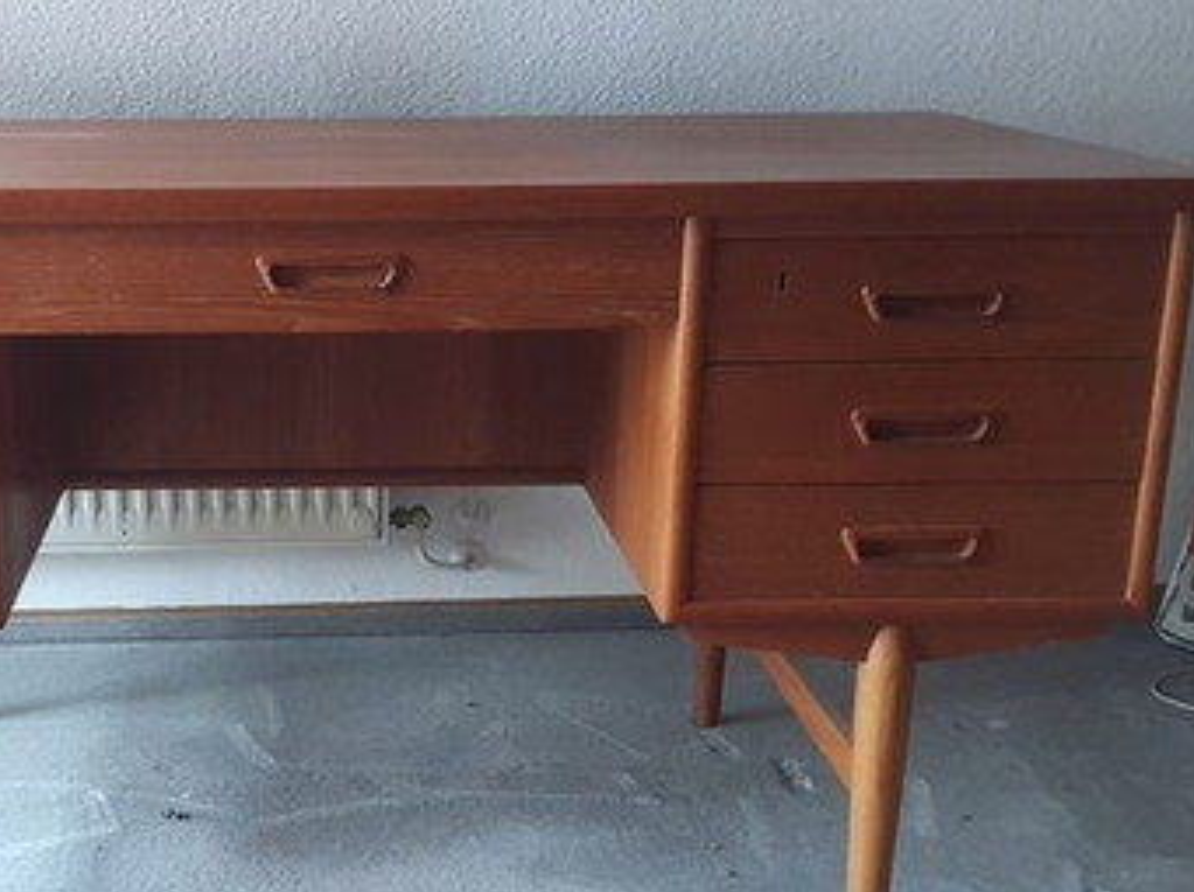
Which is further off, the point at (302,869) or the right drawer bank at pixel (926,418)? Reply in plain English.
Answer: The point at (302,869) is farther.
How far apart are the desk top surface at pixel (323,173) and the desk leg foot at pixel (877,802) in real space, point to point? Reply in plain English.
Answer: It comes to 0.74 metres.
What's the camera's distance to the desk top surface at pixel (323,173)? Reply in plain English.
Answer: Roughly 1.77 metres.
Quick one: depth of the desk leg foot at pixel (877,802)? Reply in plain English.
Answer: Around 1.87 metres.
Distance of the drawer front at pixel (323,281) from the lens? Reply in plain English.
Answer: It's about 1.72 metres away.
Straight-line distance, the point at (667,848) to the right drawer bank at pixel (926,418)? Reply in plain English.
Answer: It comes to 0.61 metres.
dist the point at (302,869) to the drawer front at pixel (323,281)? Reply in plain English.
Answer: Around 0.69 metres.
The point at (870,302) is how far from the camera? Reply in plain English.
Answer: It's roughly 1.73 metres from the lens.
